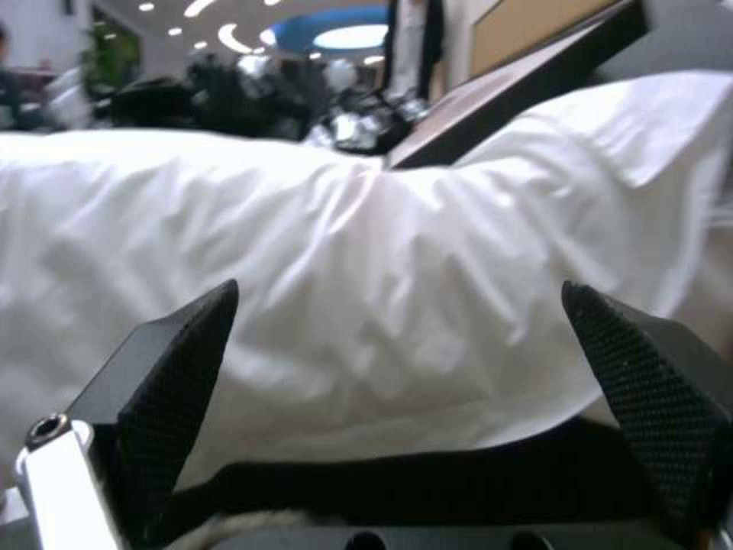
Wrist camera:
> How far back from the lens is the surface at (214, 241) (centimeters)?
36.6 centimeters
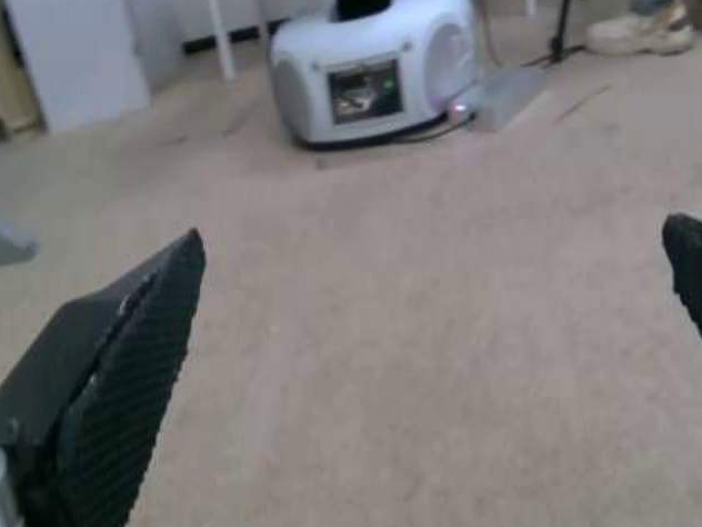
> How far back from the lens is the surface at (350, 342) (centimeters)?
73.0 centimeters
